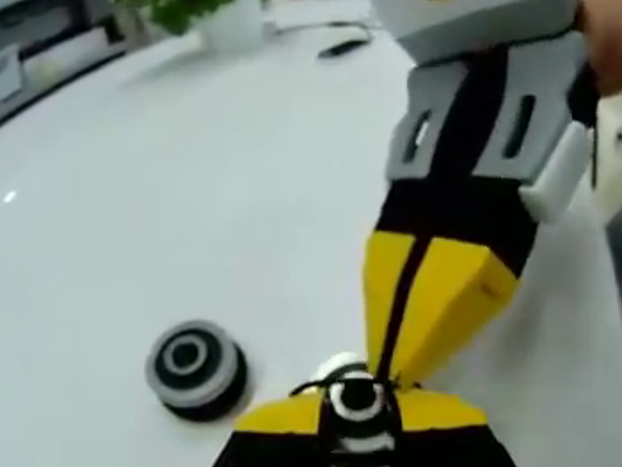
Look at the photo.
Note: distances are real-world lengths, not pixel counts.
Measured point to point, the spot at column 247, row 174 and the spot at column 585, row 121 are 23.9 cm apart.
The spot at column 233, row 244 is at a depth of 22.9 cm.
Seen from the camera, the spot at column 397, row 382 lies at a depth of 10.7 cm.
